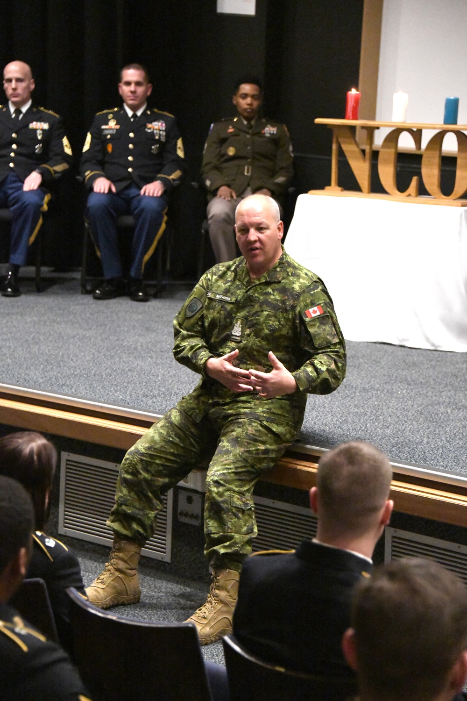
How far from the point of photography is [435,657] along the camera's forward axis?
1932mm

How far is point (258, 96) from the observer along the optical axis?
378 inches

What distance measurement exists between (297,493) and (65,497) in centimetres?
103

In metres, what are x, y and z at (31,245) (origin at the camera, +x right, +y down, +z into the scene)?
(-1.11, -0.58, 9.66)

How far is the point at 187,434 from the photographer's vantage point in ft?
15.7

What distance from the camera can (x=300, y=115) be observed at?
10445mm

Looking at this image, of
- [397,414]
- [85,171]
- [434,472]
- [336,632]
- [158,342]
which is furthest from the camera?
[85,171]

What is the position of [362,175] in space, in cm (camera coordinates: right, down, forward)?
(61, -82, 831)

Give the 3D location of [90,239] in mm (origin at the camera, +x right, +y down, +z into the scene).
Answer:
(-854, -659, 10516)

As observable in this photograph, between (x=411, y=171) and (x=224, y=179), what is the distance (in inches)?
39.7

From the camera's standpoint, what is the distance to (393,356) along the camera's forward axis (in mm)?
7289

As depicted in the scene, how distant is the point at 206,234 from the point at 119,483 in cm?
538

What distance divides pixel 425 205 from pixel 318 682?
5383 mm

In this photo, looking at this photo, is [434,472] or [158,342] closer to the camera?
[434,472]

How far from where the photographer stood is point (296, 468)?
15.3ft

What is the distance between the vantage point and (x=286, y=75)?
10484mm

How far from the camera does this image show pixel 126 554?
186 inches

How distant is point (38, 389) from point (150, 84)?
4485 millimetres

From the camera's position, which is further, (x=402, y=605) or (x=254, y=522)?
(x=254, y=522)

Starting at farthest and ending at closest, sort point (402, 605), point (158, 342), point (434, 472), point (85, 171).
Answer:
point (85, 171) > point (158, 342) > point (434, 472) > point (402, 605)

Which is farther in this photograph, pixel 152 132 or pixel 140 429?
pixel 152 132

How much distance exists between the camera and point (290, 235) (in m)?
8.25

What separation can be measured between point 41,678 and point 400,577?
44 centimetres
